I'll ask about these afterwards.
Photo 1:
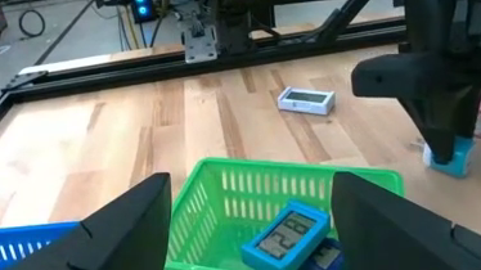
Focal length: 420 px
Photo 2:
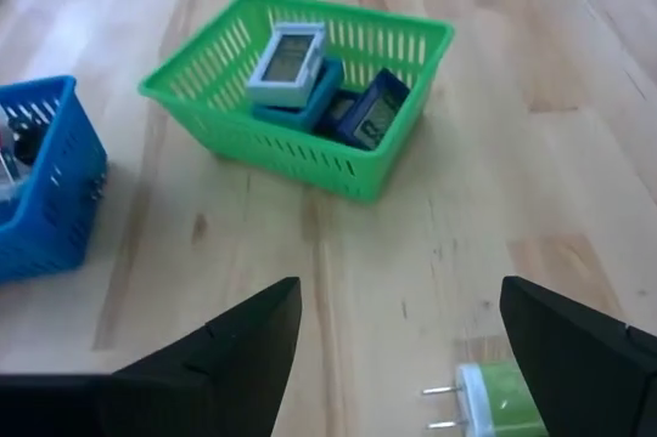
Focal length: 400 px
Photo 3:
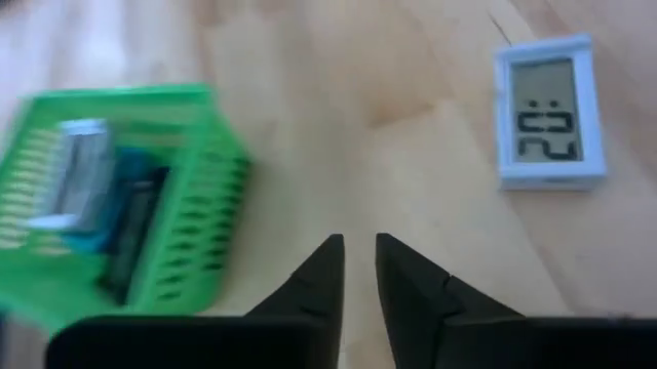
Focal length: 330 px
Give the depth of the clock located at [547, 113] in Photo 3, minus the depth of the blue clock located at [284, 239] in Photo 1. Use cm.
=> -15.2
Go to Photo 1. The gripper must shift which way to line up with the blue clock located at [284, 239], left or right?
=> right
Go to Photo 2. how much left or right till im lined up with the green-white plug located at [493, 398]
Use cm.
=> right by 3.5
